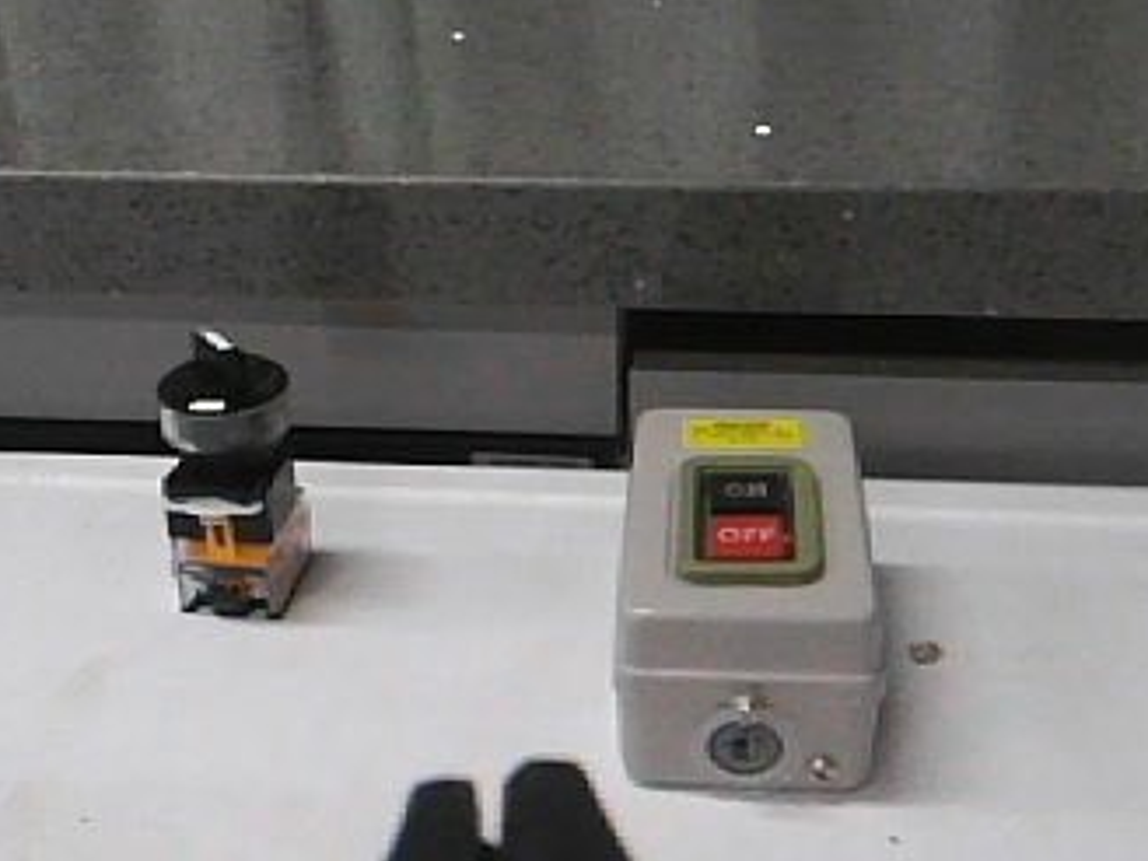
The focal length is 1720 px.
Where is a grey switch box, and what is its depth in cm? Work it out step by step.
Pixel: (747, 596)
Endpoints: (617, 602), (880, 602)
Apparent size = 880 − 617 = 263 px
Physical size ≈ 5.7 cm
Distance = focal length × physical size ÷ apparent size = 1720 × 5.7 ÷ 263 = 37.3 cm
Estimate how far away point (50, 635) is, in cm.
46.8
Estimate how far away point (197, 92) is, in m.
0.585
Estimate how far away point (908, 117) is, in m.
0.534
